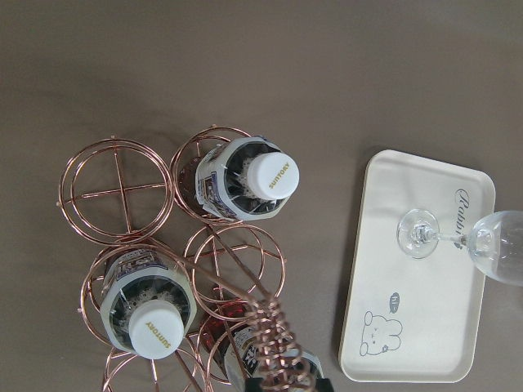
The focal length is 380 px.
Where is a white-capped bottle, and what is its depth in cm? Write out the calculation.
Position in the image: (246, 180)
Edges: (247, 137), (247, 220)
Size in the image = 220 - 137 = 83 px
True size ~ 6.7 cm
Distance = focal length * true size / size in the image = 380 * 6.7 / 83 = 30.7 cm
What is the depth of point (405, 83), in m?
0.526
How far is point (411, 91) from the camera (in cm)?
52.9
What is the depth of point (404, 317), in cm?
52.7
